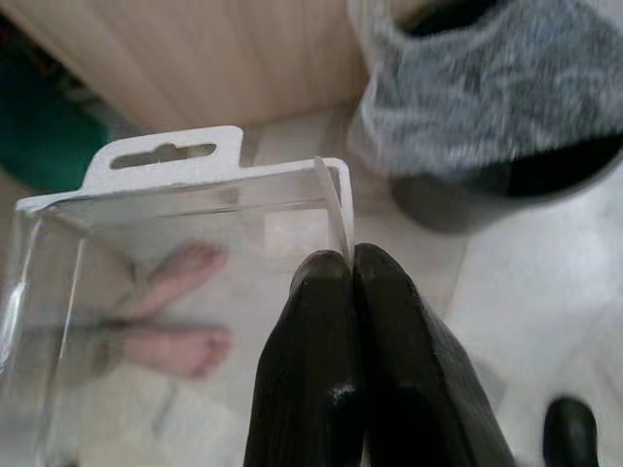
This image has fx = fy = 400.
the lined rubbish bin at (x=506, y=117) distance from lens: 18 inches
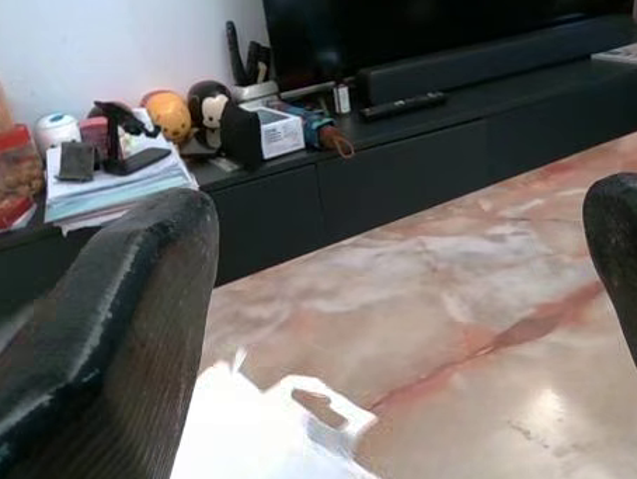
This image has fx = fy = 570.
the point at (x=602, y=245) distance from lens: 4 inches
